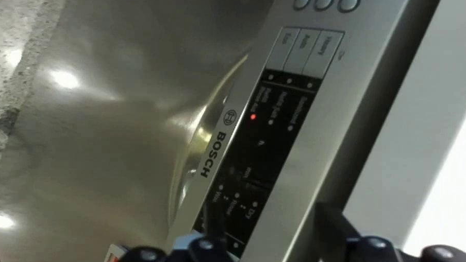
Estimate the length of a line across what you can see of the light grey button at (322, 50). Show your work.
Physical span: about 2.9 cm
Endpoints: (311, 76), (332, 31)
Span in the image = sqrt((332 - 311)^2 + (76 - 31)^2) = 50 px
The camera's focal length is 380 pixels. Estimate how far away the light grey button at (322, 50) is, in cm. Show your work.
Distance from the camera = focal length * physical span / span in the image = 380 * 2.9 / 50 = 22.0 cm
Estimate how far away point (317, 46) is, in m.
0.233
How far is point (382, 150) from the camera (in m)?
0.207
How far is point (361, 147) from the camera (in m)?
0.216
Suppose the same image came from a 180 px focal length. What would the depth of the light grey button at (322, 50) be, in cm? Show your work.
Distance from the camera = focal length * physical span / span in the image = 180 * 2.9 / 50 = 10.4 cm
